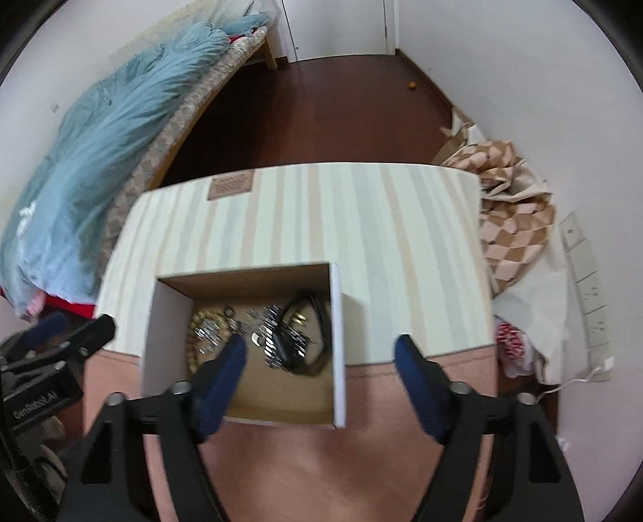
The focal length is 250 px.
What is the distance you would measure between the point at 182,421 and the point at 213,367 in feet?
0.097

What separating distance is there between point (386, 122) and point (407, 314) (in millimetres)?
1140

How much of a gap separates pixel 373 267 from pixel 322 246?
6.0cm

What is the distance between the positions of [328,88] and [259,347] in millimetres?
1605

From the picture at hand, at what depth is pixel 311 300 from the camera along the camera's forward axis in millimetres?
236

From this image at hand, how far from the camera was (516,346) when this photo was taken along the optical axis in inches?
16.17

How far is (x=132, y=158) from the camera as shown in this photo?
40.0 centimetres

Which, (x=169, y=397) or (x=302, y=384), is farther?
(x=302, y=384)

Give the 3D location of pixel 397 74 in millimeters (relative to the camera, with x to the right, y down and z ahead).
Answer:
(551, -1401, 1267)

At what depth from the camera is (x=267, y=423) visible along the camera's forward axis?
0.144 m

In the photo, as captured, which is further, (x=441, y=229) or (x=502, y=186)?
(x=502, y=186)

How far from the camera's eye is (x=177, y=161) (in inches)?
44.51

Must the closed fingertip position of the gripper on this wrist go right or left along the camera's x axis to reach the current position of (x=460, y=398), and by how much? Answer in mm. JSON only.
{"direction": "right", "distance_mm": 45}

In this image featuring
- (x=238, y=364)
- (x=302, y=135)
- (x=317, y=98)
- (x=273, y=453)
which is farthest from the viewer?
(x=317, y=98)

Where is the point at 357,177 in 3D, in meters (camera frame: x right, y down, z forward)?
(0.050, -0.125, 0.306)

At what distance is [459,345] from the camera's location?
0.681ft

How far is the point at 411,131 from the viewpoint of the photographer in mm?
978

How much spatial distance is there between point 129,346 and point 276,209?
27.9cm

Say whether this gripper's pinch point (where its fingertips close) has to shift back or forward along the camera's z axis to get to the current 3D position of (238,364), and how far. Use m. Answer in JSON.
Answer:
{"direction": "back", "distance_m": 0.031}

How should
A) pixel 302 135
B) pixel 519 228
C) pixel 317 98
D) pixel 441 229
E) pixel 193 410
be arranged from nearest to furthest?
1. pixel 193 410
2. pixel 441 229
3. pixel 519 228
4. pixel 302 135
5. pixel 317 98

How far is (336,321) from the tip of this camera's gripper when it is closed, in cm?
3.8

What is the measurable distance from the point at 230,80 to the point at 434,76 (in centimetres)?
168.1

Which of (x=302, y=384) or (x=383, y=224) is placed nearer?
(x=302, y=384)

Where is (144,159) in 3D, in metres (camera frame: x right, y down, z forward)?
(-0.430, -0.279, 0.448)

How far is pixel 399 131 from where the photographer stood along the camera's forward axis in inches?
38.70

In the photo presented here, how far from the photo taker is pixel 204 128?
4.078 ft

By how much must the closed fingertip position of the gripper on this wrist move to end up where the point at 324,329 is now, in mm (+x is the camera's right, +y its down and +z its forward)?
(4, 16, 97)
